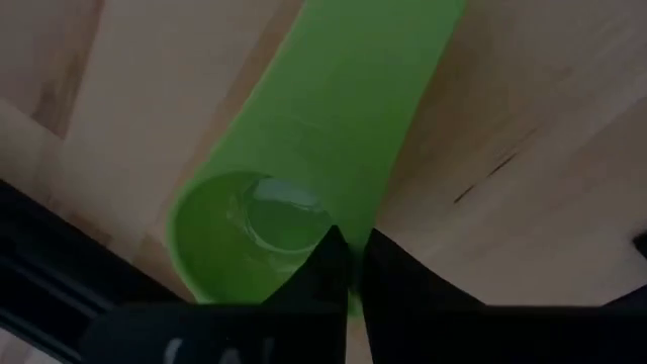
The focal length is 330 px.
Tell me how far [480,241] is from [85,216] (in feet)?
0.576

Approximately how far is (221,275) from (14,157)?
0.371ft

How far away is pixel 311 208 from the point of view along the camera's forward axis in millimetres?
121

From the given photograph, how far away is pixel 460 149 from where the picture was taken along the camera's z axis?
10.7 centimetres

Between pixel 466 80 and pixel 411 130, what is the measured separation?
22mm

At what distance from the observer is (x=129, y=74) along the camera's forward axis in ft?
0.381

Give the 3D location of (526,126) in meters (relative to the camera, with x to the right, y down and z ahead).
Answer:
(0.062, -0.018, 0.100)

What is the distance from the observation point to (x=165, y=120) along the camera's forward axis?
122 mm

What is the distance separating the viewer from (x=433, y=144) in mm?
108

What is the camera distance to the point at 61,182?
0.147 metres

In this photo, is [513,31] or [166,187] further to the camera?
[166,187]

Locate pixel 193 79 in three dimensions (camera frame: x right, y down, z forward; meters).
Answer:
(-0.046, -0.037, 0.113)

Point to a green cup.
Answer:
[302, 173]

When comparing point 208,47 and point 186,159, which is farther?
point 186,159

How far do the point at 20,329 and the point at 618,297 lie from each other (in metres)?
0.264

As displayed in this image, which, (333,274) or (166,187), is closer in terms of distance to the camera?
(333,274)

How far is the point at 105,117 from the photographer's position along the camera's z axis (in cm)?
12.7

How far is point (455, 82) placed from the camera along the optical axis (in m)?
0.098
